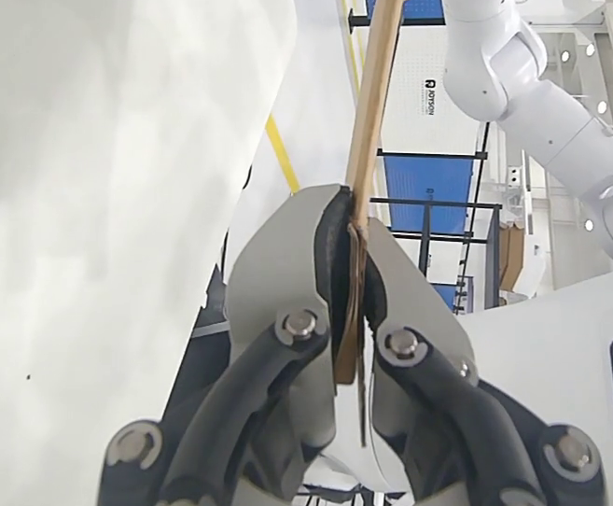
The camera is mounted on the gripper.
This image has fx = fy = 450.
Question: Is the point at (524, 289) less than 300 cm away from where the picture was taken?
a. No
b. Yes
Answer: b

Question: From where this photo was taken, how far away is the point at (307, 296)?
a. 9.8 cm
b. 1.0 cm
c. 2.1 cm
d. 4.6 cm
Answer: a

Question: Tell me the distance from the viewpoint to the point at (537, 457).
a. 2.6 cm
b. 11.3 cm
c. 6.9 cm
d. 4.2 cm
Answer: c

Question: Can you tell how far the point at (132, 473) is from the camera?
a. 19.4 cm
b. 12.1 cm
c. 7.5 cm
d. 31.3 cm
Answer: c

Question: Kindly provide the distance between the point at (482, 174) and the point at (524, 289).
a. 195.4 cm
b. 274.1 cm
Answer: a

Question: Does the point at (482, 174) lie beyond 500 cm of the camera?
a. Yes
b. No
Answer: b

